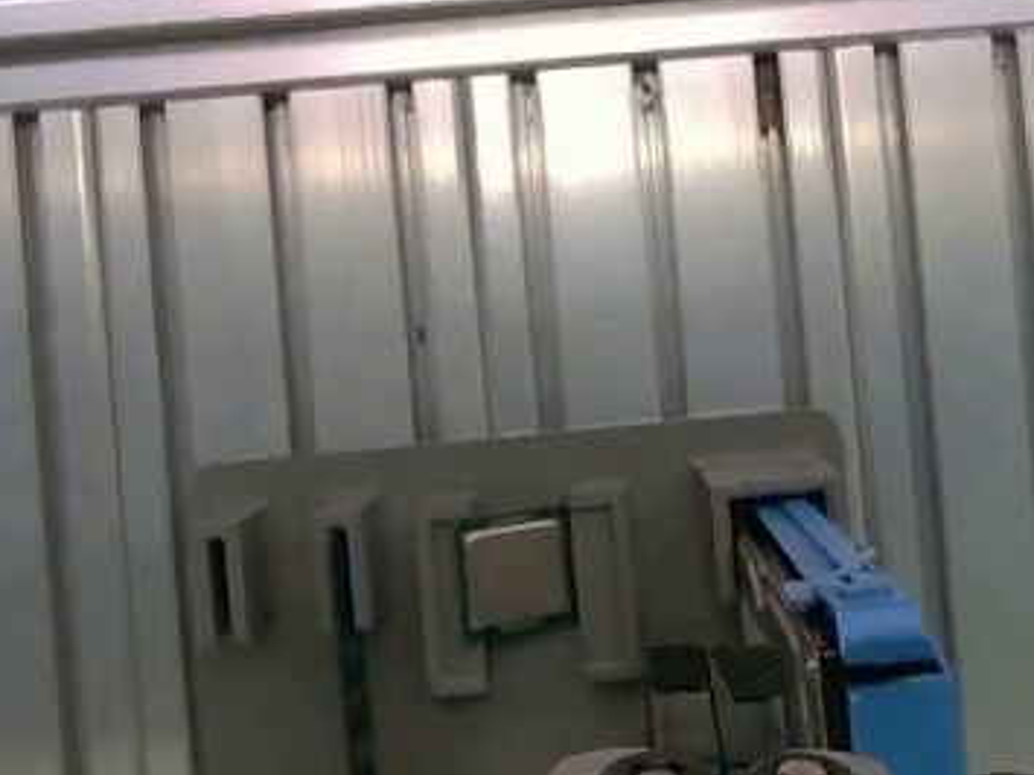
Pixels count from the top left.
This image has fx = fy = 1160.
Measure the width of the processor chip from the image. In m, please. About 0.031 m
So how far away from us is the processor chip in this picture? In m, please. About 0.354 m
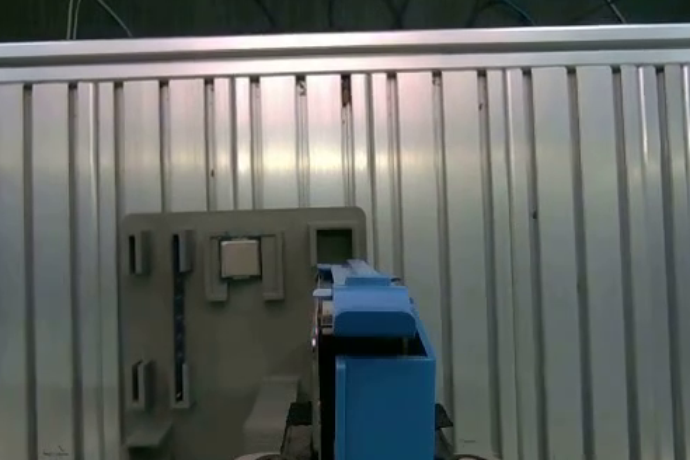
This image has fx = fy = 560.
Measure the width of the small square chip from the image. In m, please. About 0.032 m
So how far away from us is the grey fixture plate in this picture? In m, please. About 0.470 m
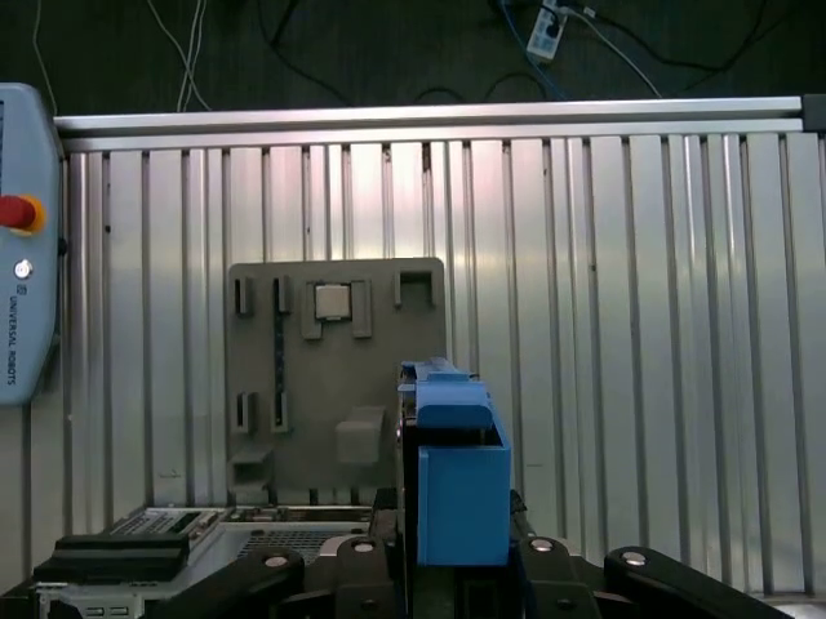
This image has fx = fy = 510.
So how far away from us is the teach pendant in this picture? In m, please. About 0.462 m
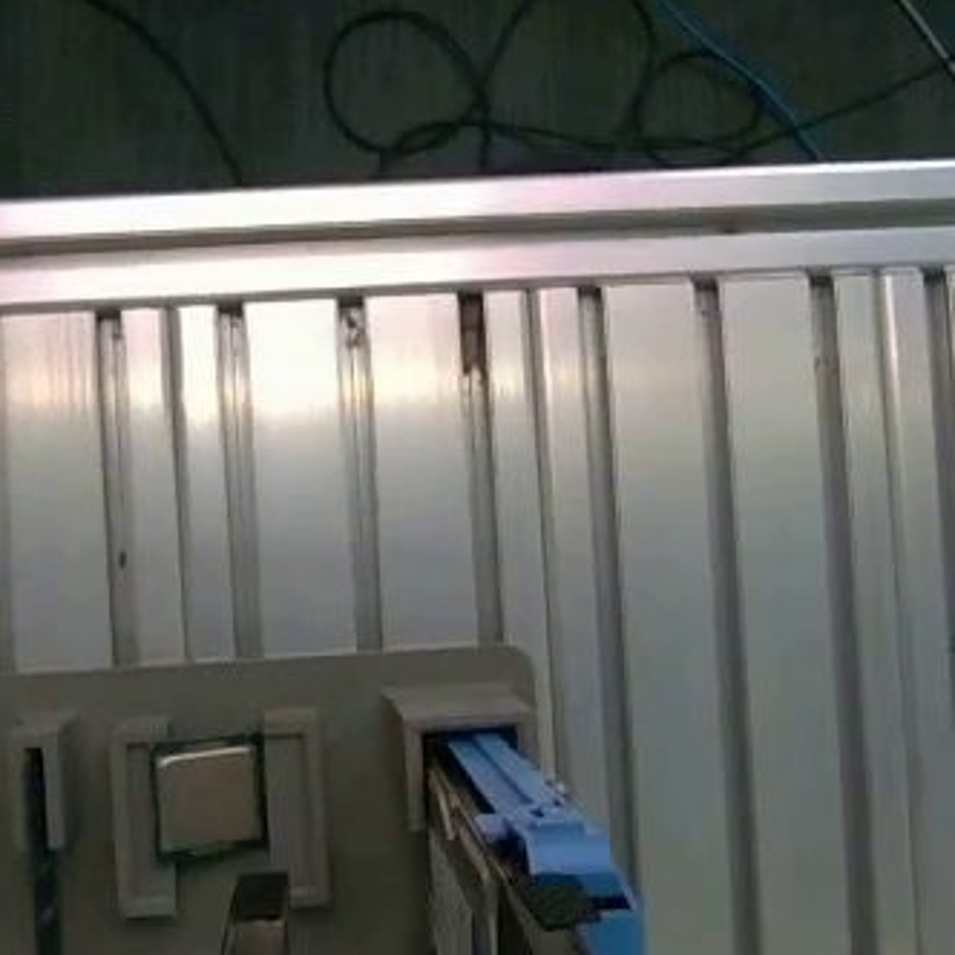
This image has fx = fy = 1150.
So how far away from us is the processor chip in this picture? In m, please. About 0.353 m
